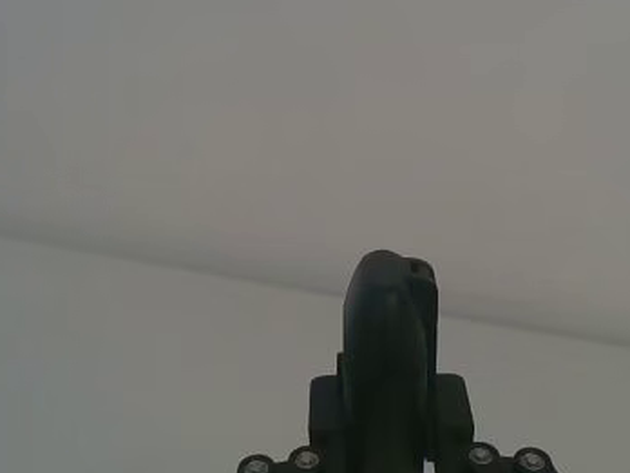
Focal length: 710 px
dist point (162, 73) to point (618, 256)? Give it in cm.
35.3 centimetres

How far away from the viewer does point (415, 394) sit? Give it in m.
Estimated at 0.150 metres.

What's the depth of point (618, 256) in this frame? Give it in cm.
Somewhere near 46.7 centimetres.

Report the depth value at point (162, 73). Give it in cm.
Approximately 54.1 centimetres.

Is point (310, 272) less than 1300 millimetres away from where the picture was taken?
Yes.

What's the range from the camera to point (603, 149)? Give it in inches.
Close to 17.5 inches.

